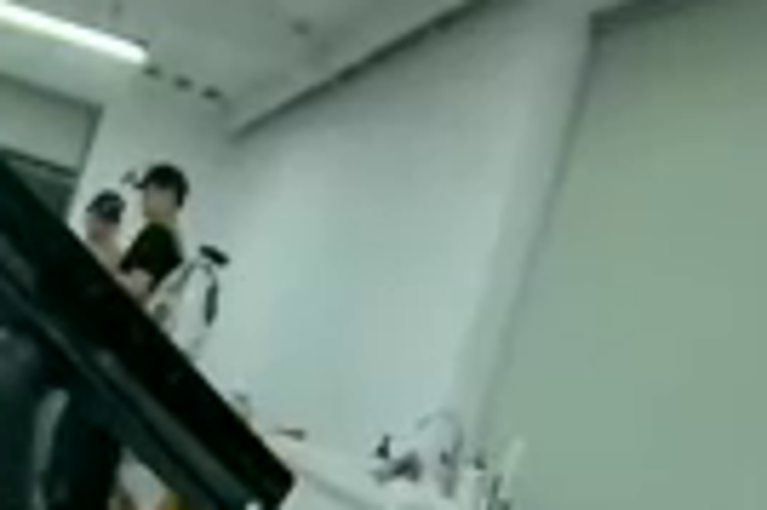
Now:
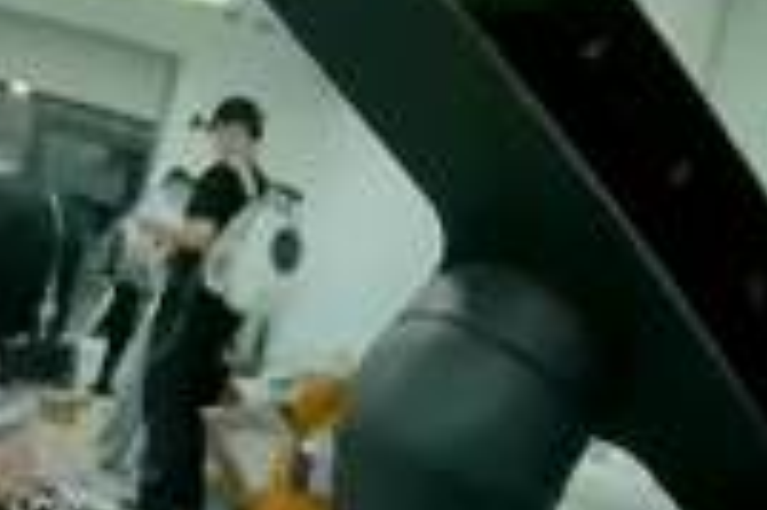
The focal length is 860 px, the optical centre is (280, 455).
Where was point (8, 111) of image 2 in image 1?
out of view
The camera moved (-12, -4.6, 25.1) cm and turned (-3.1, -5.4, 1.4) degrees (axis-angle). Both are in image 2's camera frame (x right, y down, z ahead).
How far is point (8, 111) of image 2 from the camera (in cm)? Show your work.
Same point in image 1: out of view, so can't triangulate
Depth by eye ≈ 459.7 cm
